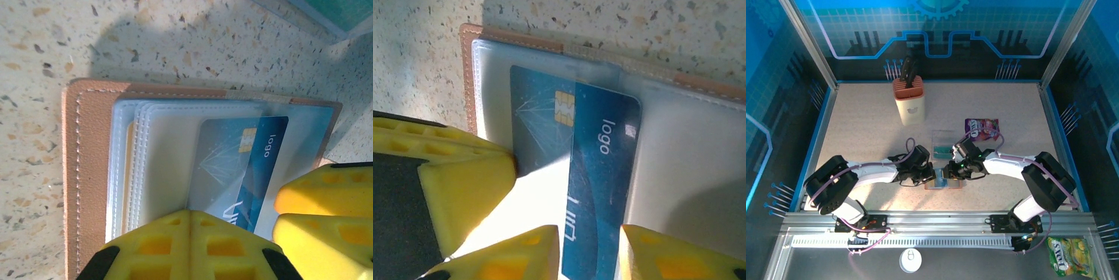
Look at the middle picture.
- How much must you move, and which ways, to put your fingers on the blue credit card at (598, 172)? Roughly is fine. Write numbers in words.
- Right by zero centimetres, up by one centimetre, forward by two centimetres
